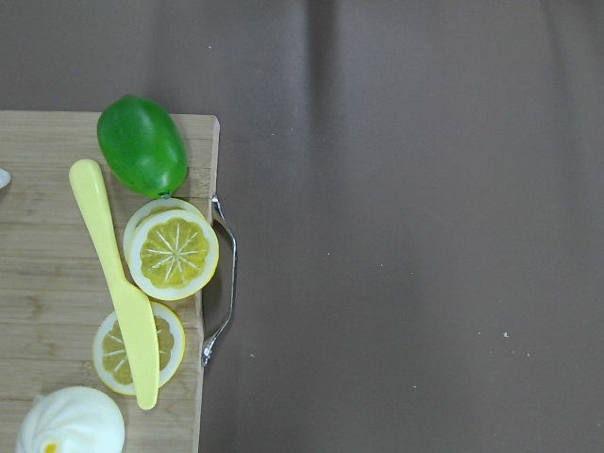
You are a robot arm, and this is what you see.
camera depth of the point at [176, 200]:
30.0 cm.
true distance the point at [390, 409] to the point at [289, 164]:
18.8 cm.
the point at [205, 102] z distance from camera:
34.4 cm.
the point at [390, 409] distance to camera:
29.5 cm.
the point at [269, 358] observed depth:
30.1 cm.
